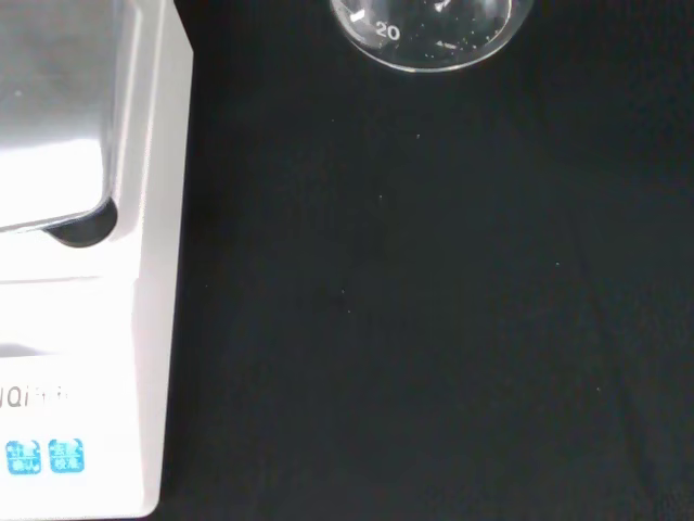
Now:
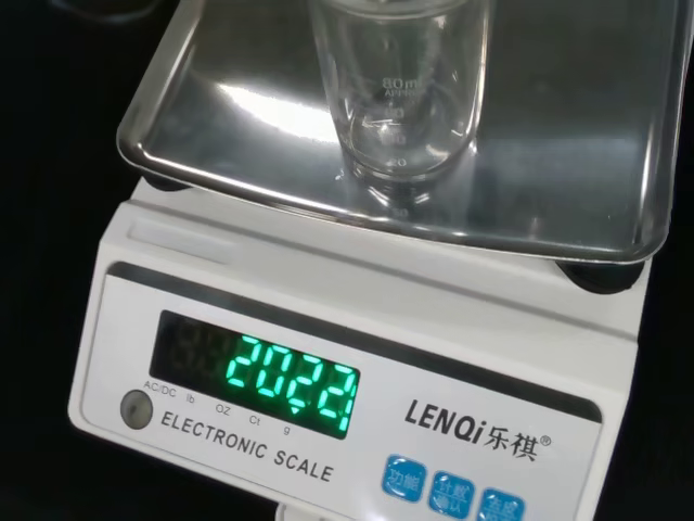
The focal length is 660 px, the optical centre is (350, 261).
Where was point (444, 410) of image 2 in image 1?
out of view
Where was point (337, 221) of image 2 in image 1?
out of view
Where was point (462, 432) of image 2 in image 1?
[13, 401]
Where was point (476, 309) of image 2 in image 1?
out of view
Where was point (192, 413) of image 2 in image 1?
out of view
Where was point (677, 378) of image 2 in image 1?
[217, 295]
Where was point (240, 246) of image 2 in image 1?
out of view
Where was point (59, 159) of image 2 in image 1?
out of view
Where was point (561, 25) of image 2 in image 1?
[20, 40]
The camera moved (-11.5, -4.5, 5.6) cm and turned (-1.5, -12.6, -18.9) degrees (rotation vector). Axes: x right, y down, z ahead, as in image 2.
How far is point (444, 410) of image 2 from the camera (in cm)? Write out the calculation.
In image 1: out of view, so can't triangulate
Depth ≈ 21.8 cm
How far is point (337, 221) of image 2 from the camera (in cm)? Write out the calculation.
In image 1: out of view, so can't triangulate
Depth ≈ 22.4 cm
